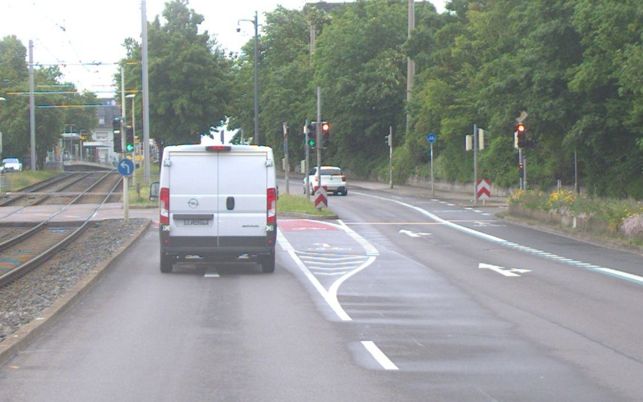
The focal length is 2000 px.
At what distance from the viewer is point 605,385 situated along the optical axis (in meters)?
16.6

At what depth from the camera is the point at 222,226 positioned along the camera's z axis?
33.5m

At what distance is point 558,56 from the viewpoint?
65291mm

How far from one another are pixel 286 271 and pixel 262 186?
1.54 m

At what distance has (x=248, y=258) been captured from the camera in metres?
34.5

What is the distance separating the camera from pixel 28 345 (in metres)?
18.9

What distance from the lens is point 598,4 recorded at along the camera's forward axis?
61859 millimetres

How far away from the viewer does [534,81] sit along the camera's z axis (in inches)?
2584

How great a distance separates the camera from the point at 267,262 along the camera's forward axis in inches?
1362

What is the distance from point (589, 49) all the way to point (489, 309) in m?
39.8

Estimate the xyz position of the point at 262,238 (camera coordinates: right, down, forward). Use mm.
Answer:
(-1004, 631, 33669)

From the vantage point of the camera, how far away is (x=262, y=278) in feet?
108

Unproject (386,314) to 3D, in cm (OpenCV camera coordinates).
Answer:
(81, 139, 2475)

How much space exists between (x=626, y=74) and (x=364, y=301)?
34894mm

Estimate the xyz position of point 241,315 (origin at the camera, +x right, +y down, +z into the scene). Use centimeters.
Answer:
(-97, 139, 2422)

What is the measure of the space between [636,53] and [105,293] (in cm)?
2801

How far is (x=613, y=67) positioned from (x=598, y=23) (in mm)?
1531
